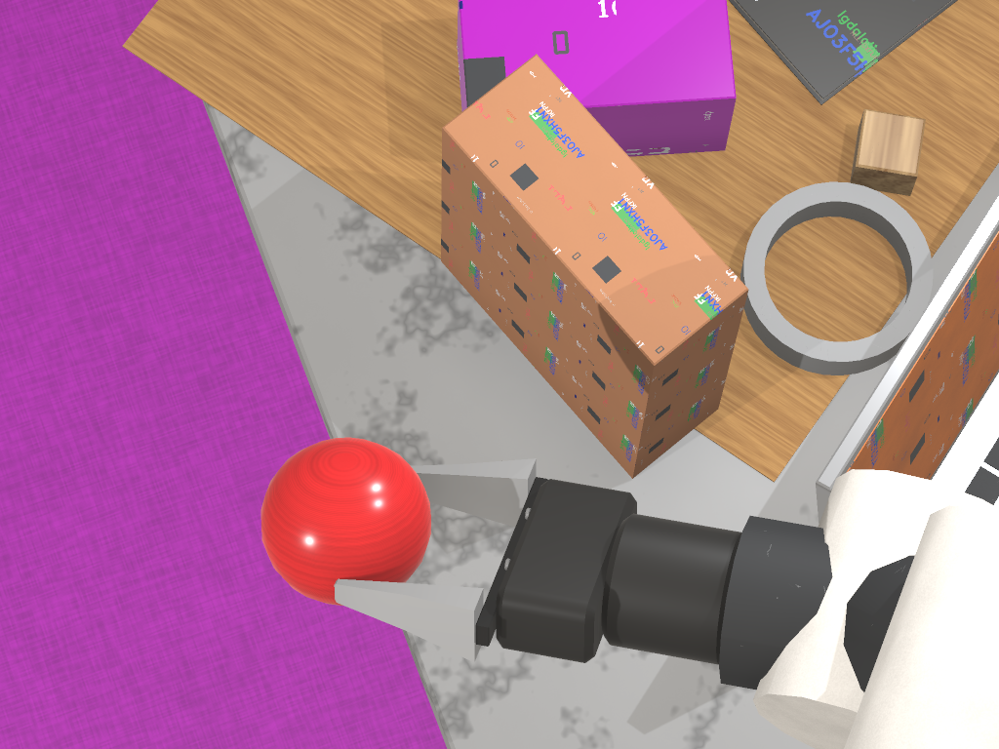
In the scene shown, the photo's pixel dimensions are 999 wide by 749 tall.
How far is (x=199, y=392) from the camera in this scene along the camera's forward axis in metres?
2.63

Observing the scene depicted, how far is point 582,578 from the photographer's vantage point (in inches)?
62.89

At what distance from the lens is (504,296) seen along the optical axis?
6.280ft

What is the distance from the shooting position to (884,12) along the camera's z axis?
2.01 meters

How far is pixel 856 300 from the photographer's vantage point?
1.98m

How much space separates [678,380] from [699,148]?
0.21 meters

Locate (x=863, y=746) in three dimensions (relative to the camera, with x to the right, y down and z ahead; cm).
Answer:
(13.7, 14.0, 144.0)

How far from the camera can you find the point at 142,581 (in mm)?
2587

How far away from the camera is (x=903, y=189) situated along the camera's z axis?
1987 mm

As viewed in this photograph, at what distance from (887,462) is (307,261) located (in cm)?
34.5

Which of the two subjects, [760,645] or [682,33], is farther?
[682,33]

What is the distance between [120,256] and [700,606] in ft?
3.73

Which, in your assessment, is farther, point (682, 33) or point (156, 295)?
point (156, 295)

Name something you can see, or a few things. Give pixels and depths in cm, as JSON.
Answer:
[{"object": "block", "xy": [888, 152], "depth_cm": 196.8}]

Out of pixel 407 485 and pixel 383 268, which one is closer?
pixel 407 485

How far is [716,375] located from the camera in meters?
1.89

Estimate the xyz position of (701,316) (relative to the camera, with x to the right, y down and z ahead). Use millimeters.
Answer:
(93, -27, 1766)

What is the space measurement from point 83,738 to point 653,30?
0.83m
